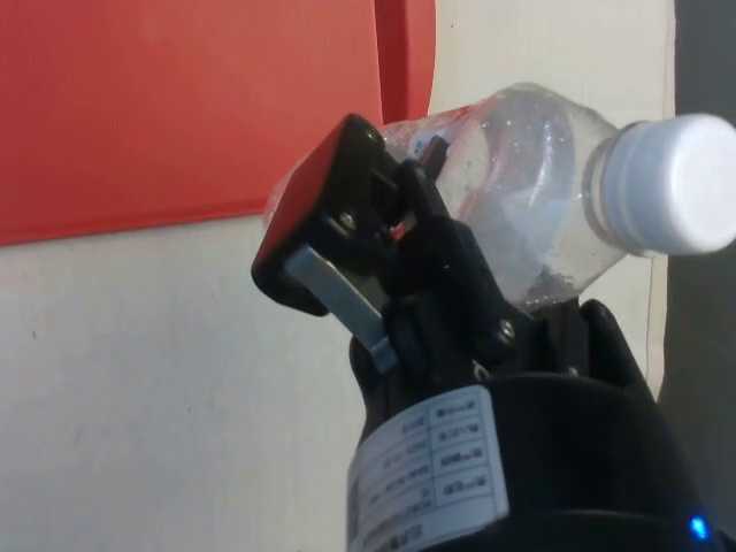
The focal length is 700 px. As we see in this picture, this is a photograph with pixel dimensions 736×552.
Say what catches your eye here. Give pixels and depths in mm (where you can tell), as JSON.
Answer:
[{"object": "bottle", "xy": [516, 194]}, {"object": "white cap", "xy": [676, 185]}, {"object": "tray", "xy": [173, 102], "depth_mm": 489}]

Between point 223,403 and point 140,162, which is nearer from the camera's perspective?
point 140,162

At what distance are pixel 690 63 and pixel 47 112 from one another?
0.526 m

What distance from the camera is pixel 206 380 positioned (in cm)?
54.3

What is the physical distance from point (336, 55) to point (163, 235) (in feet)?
0.594

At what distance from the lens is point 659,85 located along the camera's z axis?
58.9cm

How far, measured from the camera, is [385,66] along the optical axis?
0.517 meters

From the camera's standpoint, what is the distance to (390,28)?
0.506 metres

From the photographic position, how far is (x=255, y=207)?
1.696 ft

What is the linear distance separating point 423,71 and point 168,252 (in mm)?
227

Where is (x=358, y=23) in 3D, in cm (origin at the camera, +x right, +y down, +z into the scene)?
(-0.8, -19.2, 51.0)

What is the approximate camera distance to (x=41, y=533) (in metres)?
0.534

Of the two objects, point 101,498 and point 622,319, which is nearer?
point 101,498

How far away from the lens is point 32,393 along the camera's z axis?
1.672 feet

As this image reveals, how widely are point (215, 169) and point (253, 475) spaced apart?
0.248 metres

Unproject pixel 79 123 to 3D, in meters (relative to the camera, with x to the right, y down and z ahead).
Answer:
(-0.195, -0.111, 0.477)

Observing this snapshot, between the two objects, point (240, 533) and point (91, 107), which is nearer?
point (91, 107)

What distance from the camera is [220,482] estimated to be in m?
0.566
